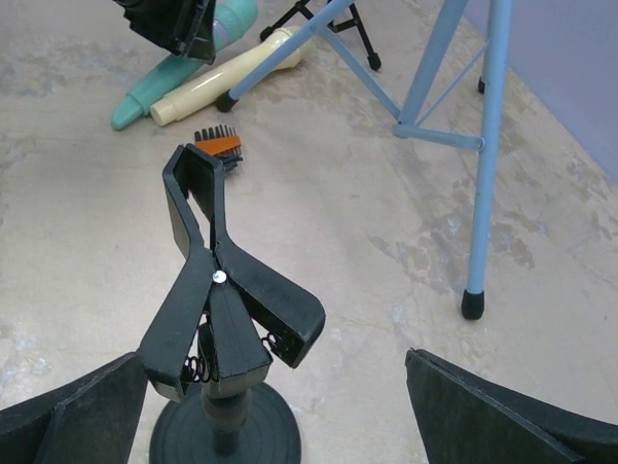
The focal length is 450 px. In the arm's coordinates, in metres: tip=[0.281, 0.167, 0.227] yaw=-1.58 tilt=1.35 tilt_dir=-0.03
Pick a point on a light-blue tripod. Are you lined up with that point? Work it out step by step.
Light-blue tripod: at (482, 143)
Where the gripper would land if lowered vertically: (276, 362)
Error right in the image ≈ 0.175 m
Error up in the image ≈ 0.220 m
Image right, in the arm's axes = (cos(yaw), sin(yaw)) = (cos(-1.58), sin(-1.58)) = (-0.009, -1.000)
Image up, in the arm's axes = (-sin(yaw), cos(yaw)) = (1.000, -0.009)
Move = error right · image right + error up · image up = 0.175 · (-0.009, -1.000) + 0.220 · (1.000, -0.009) = (0.218, -0.177) m
New position = tip + move = (0.281, 0.167) + (0.218, -0.177) = (0.499, -0.010) m
Length of the move = √(0.218² + (-0.177)²) = 0.281 m
Lined up (within 0.02 m)? 0.281 ≥ 0.02, so no
